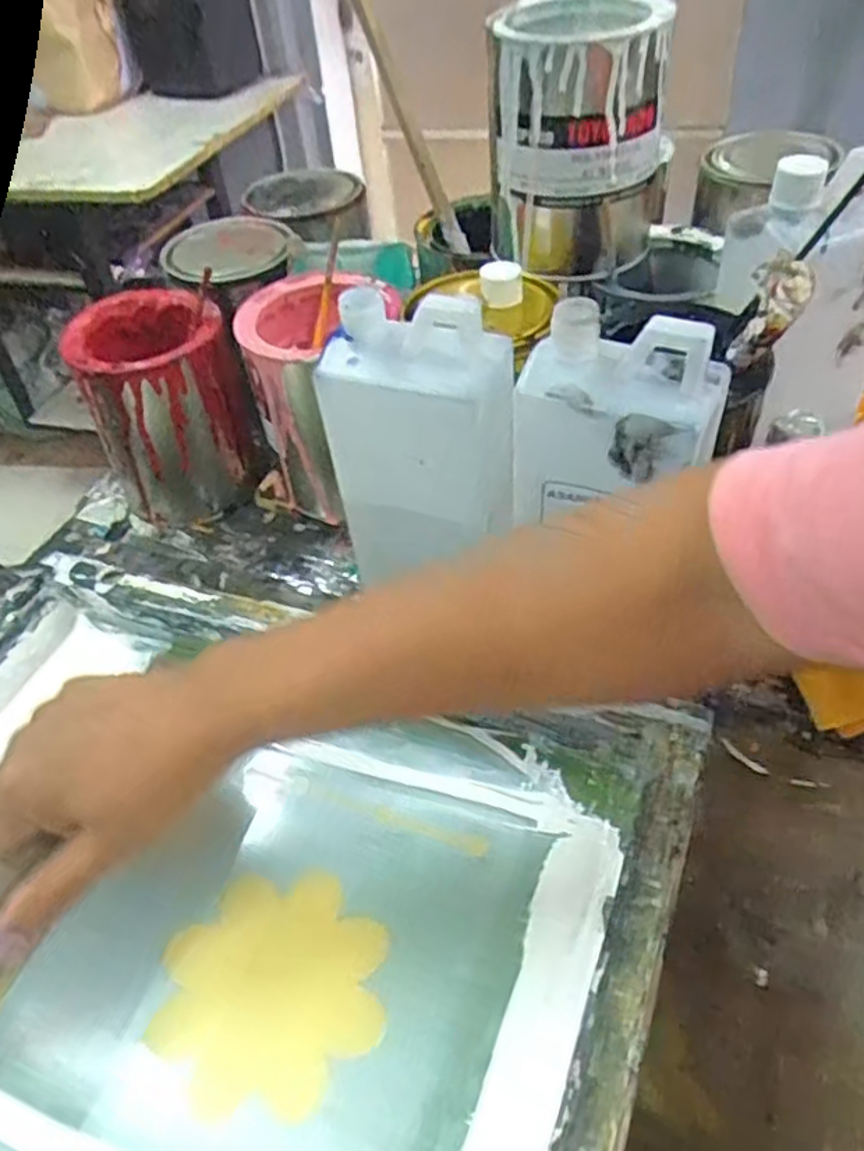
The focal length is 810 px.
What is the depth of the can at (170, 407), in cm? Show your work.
Endpoints: (121, 291), (220, 515)
Real size ≈ 18.5 cm
Size in pixels = √((220 − 121)² + (515 − 291)²) = 245 px
Distance from the camera = focal length × real size ÷ size in pixels = 810 × 18.5 ÷ 245 = 61.2 cm
